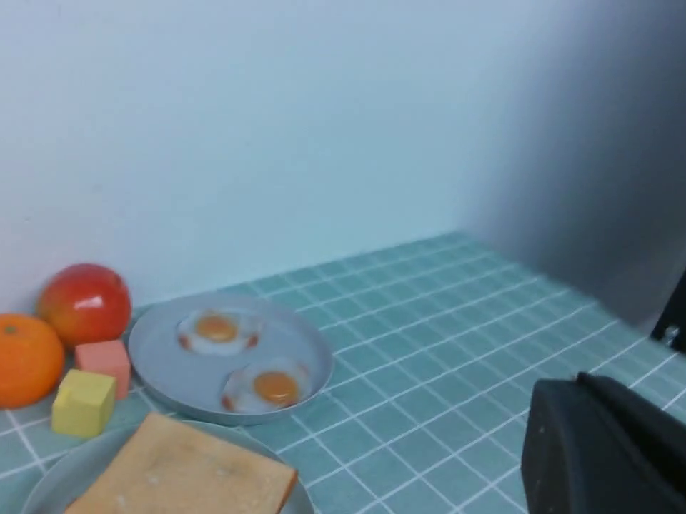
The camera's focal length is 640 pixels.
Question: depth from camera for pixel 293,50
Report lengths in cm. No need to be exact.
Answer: 63 centimeters

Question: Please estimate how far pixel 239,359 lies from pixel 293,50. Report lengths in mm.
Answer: 303 millimeters

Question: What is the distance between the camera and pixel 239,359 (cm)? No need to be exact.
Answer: 61 centimeters

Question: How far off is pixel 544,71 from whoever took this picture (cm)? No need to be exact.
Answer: 92 centimeters

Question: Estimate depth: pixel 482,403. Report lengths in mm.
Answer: 655 millimeters

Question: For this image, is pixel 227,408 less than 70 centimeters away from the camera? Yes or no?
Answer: Yes

